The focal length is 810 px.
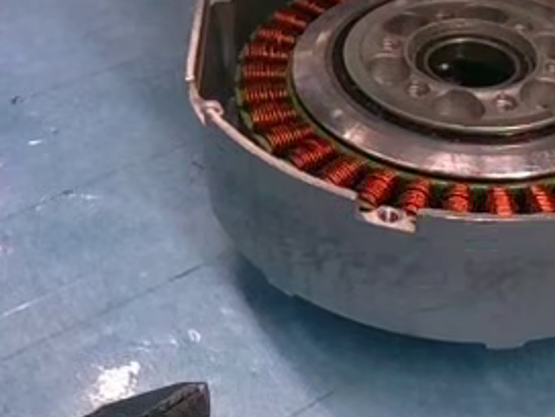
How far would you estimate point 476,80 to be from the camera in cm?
14.8

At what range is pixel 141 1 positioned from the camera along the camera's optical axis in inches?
8.74

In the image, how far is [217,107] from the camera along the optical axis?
0.127m

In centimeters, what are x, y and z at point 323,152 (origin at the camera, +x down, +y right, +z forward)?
(-0.8, 0.7, 12.7)

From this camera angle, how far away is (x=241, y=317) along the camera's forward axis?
140mm

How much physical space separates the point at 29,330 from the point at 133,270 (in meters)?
0.020

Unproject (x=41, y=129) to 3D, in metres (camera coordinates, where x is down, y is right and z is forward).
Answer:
(-0.016, -0.050, 0.185)

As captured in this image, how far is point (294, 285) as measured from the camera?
0.411ft

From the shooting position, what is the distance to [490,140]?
0.123m

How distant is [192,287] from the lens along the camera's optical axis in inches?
5.77

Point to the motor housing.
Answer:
(472, 164)

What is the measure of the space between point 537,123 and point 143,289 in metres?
0.073

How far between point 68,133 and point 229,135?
0.076 meters

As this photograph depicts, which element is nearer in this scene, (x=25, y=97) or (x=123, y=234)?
(x=123, y=234)

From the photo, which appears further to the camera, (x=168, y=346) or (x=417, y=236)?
(x=168, y=346)

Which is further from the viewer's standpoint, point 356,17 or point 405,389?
point 356,17

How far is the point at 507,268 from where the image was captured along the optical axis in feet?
0.346

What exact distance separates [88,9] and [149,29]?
0.020m
